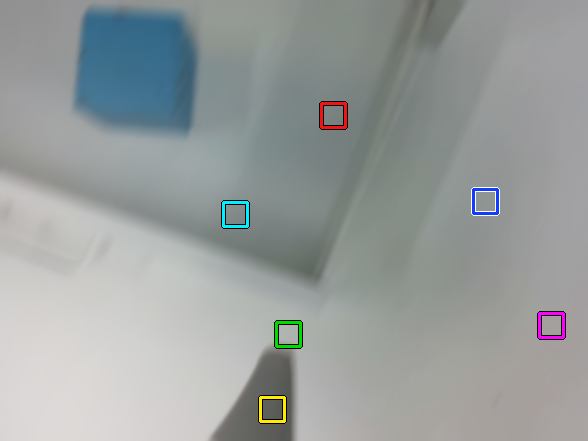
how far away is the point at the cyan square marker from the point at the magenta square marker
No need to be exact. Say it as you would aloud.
sixteen centimetres
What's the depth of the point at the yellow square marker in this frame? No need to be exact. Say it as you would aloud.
nine centimetres
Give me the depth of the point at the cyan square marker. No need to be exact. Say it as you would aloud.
twenty-five centimetres
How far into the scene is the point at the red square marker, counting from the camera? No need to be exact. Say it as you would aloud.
twenty-six centimetres
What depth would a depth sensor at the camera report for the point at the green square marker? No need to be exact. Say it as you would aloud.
twenty-six centimetres
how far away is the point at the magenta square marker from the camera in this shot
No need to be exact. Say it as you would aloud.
twenty-six centimetres
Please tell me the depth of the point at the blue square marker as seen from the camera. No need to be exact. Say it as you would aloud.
twenty-six centimetres
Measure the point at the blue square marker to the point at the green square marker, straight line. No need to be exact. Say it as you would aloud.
eleven centimetres
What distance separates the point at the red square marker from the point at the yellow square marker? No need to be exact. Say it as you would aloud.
nineteen centimetres
